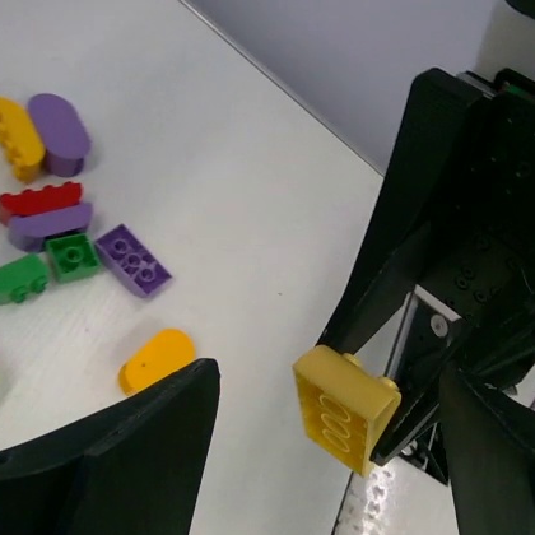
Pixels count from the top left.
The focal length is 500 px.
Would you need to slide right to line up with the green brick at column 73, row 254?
Nope.

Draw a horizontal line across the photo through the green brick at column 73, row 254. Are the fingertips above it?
Nope.

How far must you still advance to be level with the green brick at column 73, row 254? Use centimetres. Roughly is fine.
21 centimetres.

